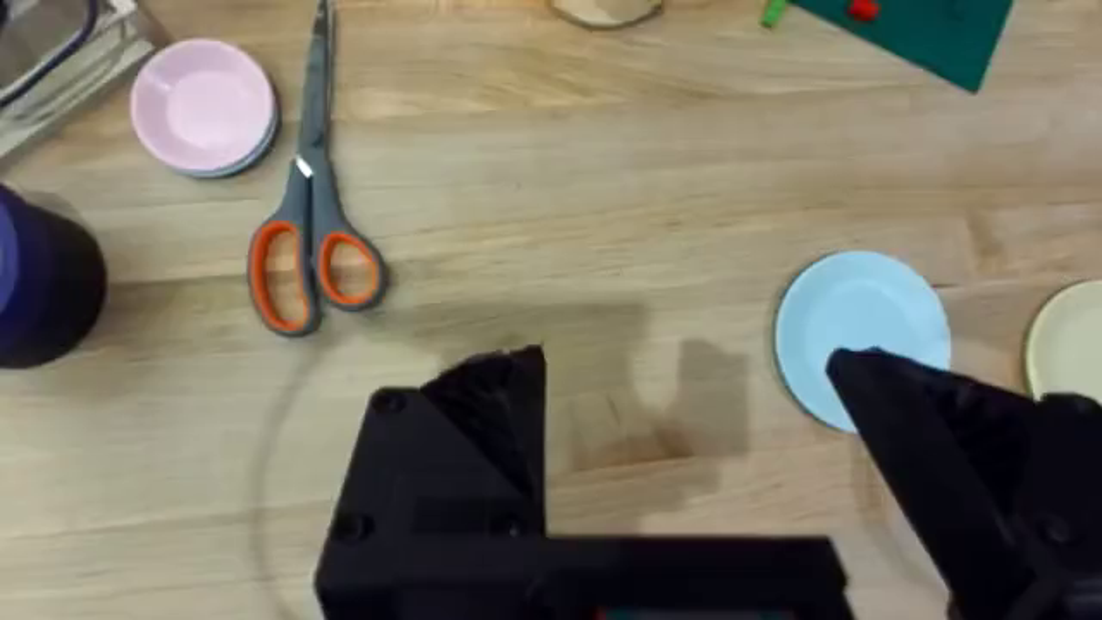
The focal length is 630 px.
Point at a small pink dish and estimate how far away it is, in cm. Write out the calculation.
Location: (209, 105)
Edges: (153, 56), (257, 159)
Size in pixels = sqrt((257 - 153)^2 + (159 - 56)^2) = 146 px
Physical size ≈ 8.6 cm
Distance = focal length * physical size / size in pixels = 630 * 8.6 / 146 = 37.1 cm
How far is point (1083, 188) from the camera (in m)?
0.427
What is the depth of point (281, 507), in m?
0.363
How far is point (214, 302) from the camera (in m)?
0.372
